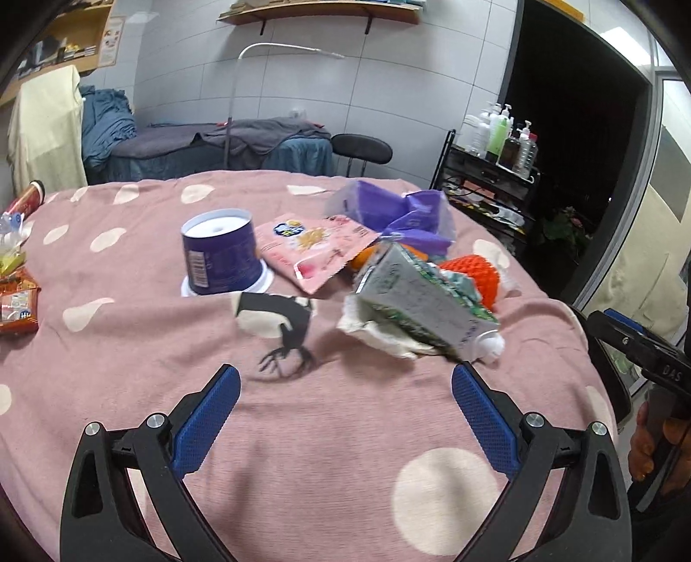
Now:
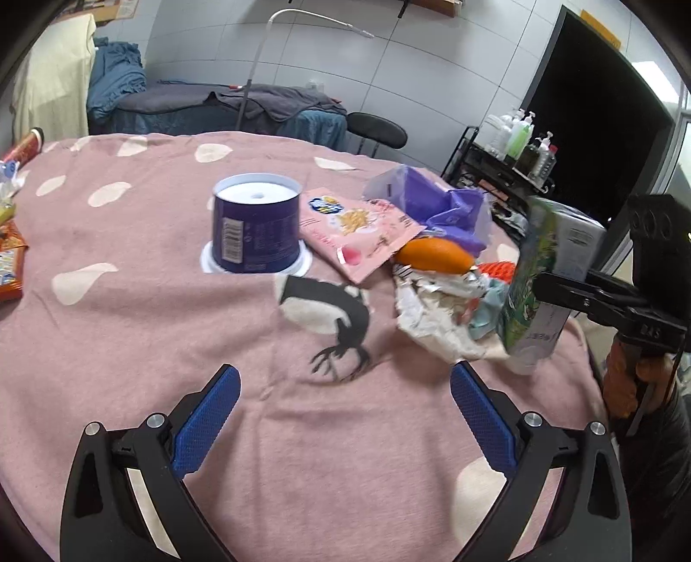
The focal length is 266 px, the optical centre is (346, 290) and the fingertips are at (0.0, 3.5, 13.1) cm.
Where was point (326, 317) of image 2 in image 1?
[271, 324]
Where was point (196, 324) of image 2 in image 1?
[171, 338]
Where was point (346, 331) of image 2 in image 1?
[288, 334]
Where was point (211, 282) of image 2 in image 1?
[182, 303]
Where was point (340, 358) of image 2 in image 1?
[285, 358]
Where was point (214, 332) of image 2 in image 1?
[184, 343]
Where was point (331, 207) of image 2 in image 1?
[294, 229]
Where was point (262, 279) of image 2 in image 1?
[221, 297]
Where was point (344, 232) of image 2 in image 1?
[300, 250]
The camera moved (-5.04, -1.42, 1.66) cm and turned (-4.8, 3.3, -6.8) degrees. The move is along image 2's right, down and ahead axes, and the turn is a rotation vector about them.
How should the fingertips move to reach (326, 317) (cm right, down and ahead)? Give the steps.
In image 1: (271, 324)
Lens distortion: small
With the camera's turn undone = (271, 324) rotated by (4.8, -3.3, 6.8) degrees = (252, 292)
Parallax in x = 252 − 326 = -74 px
Pixels from centre = 252 − 346 = -94 px
Depth = (focal length × move right − pixels from centre × move ahead) ÷ parallax = (266 × (-5.04) − (-94) × 1.66) ÷ (-74) = (-1340.64 − (-156.04)) ÷ (-74) = -1184.6 ÷ (-74) = 16.0 cm
Right of the camera = (x − centre x) × depth ÷ focal length = (326 − 346) × 16.0 ÷ 266 = -1.2 cm
Down from the camera = (y − centre y) × depth ÷ focal length = (317 − 290) × 16.0 ÷ 266 = 1.6 cm
Offset = (right, down, depth) − fingertips = (-1.2, 1.6, 16.0) − (0.0, 3.5, 13.1) = (-1.2, -1.9, 2.9) cm
Would the fingertips close on that exact spot? no
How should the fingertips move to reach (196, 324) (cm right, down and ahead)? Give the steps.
In image 1: (171, 338)
Lens distortion: too large to triangulate
Depth ≈ 14.0 cm
Right of the camera ≈ -9.0 cm
Down from the camera ≈ 2.1 cm
Offset = (right, down, depth) − fingertips = (-9.0, 2.1, 14.0) − (0.0, 3.5, 13.1) = (-9.0, -1.4, 0.9) cm
Would the fingertips close on that exact spot? no
